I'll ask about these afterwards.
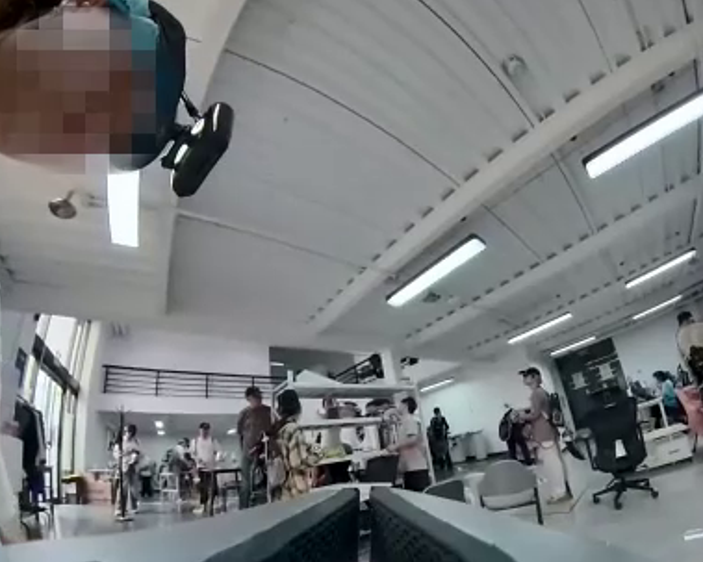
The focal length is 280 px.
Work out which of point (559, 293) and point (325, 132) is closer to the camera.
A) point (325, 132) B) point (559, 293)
A
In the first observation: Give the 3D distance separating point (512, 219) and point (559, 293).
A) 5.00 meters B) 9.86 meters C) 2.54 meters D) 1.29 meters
C
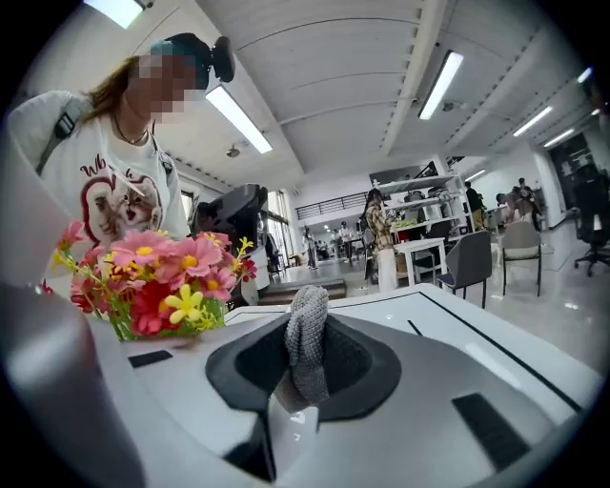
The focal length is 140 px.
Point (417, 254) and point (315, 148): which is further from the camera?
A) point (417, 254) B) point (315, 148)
B
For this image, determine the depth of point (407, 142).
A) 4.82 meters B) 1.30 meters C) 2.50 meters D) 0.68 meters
C
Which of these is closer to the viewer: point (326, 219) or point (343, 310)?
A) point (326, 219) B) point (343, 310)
B
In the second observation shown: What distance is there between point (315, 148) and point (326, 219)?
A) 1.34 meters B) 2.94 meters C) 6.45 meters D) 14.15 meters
B
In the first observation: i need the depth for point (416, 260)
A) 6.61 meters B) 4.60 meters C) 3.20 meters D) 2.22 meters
C
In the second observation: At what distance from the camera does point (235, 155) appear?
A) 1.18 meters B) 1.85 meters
B
